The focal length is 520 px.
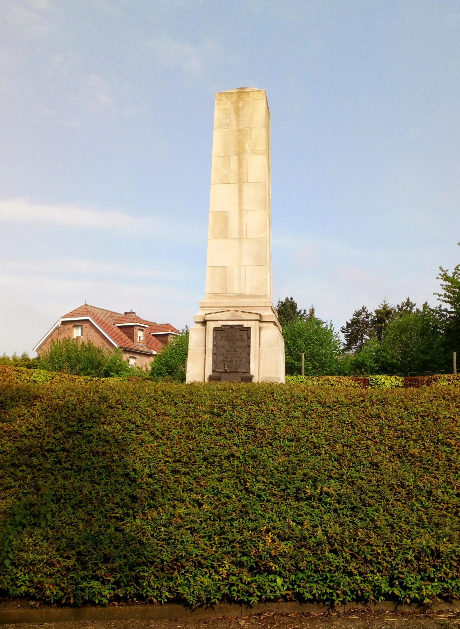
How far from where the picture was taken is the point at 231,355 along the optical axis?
9703mm

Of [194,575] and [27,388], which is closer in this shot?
[194,575]

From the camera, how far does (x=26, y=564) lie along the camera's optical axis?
4.53 meters

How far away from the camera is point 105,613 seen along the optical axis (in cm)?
441

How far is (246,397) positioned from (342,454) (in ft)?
4.45

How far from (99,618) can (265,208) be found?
7.97 m

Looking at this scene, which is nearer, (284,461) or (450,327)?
(284,461)

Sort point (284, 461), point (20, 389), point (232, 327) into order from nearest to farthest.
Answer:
point (284, 461), point (20, 389), point (232, 327)

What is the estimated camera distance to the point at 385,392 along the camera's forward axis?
260 inches

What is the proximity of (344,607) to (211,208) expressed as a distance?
7.92 metres

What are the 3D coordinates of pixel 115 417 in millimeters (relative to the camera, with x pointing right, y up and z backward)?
(-1297, -1167, -5957)

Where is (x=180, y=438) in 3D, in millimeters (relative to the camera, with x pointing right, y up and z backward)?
(-537, -1343, -5688)

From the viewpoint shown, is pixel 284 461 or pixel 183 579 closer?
pixel 183 579

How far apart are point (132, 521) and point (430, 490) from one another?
2.89 m

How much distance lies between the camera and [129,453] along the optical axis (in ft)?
17.9

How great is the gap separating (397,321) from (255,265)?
25771 millimetres

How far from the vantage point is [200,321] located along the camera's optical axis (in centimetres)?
1010

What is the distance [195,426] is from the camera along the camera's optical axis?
588 cm

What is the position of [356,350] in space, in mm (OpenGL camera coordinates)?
(17990, -5060, -74562)

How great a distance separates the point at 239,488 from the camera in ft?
16.8

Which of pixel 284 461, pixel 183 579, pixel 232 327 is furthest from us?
pixel 232 327

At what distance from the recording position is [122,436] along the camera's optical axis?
5.67 m

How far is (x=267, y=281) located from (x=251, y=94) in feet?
13.3
